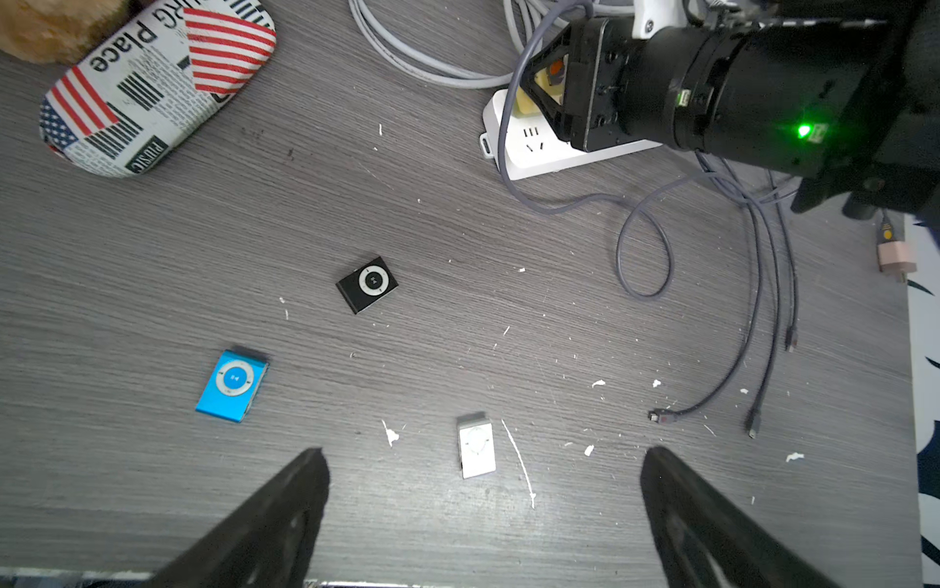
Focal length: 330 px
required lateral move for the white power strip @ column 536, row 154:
right
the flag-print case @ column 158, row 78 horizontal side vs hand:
left
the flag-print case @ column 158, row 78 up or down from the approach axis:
up
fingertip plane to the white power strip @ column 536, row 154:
25.9 centimetres
